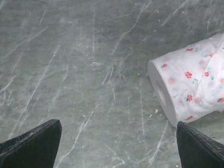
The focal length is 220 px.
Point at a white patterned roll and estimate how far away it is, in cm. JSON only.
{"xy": [200, 83], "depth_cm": 28.5}
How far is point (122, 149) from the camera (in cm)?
38.0
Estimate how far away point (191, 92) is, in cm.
28.5
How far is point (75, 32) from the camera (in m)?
0.388
